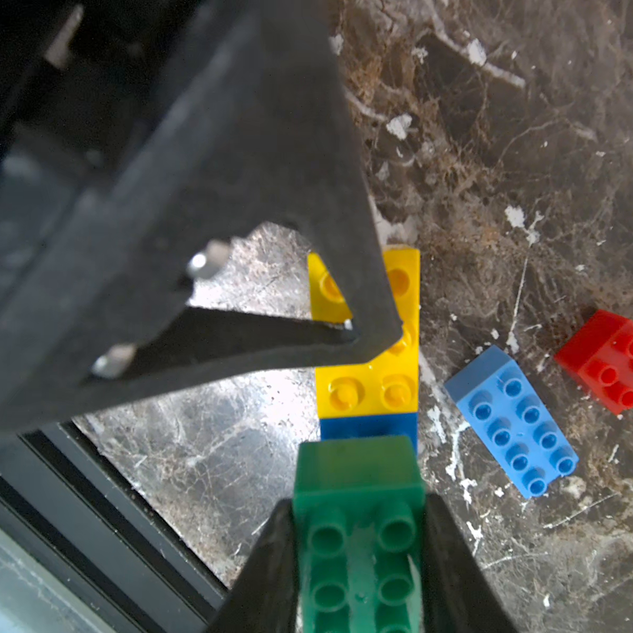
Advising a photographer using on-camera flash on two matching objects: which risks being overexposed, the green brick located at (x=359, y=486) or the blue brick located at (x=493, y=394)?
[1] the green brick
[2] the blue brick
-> 1
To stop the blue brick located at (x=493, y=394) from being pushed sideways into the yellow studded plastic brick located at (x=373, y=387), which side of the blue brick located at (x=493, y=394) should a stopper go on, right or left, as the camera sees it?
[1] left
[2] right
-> 1
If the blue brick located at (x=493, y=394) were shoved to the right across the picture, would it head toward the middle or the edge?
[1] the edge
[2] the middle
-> 1
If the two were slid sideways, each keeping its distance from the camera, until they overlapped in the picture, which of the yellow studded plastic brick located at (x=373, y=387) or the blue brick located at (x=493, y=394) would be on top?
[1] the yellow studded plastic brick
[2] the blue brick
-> 1
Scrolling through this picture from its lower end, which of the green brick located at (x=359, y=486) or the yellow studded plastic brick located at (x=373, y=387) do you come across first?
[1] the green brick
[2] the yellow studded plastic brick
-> 1
